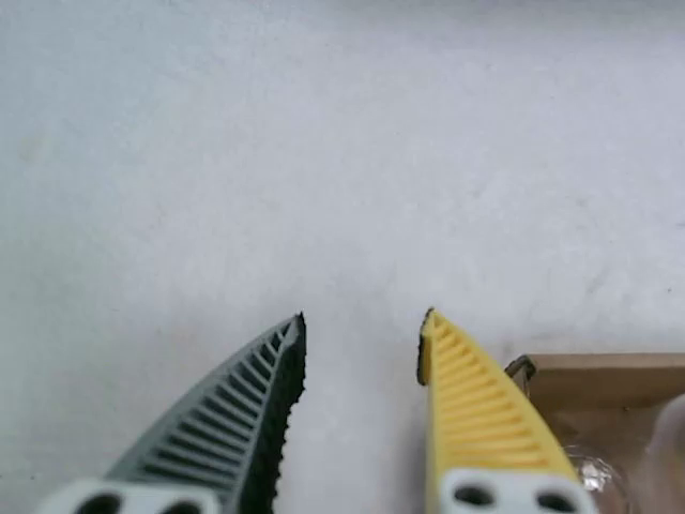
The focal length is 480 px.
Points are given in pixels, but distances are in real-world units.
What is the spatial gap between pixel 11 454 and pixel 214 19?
1.007 feet

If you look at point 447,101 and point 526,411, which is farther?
point 447,101

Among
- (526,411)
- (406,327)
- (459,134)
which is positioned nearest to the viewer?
(526,411)

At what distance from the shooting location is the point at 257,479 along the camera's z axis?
0.09 m

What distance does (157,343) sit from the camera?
0.708ft

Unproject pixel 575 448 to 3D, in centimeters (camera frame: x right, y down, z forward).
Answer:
(8.8, 7.2, 18.4)

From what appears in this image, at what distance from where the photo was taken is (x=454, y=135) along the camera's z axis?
285 mm

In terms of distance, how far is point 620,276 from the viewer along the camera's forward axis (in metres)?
0.23

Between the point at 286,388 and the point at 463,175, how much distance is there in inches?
7.52

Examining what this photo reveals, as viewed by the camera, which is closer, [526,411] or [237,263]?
[526,411]

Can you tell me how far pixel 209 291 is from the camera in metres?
0.23

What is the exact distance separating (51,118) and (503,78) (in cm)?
28.6

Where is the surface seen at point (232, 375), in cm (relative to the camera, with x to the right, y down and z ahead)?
(-2.4, 2.5, 10.3)

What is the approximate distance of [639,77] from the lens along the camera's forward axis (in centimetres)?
30.8

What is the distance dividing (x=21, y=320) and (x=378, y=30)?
0.936 ft

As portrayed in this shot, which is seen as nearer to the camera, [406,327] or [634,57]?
[406,327]

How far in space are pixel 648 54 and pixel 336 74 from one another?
0.21 metres

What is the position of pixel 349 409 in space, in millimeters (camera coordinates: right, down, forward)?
(3, 62, 198)

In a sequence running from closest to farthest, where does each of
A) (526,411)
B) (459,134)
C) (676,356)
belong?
1. (526,411)
2. (676,356)
3. (459,134)

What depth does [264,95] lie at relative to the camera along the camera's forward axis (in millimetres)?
309

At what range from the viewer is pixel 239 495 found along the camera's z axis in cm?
7.6

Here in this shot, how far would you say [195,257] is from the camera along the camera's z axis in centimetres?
24.1

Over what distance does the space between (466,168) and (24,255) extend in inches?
9.28
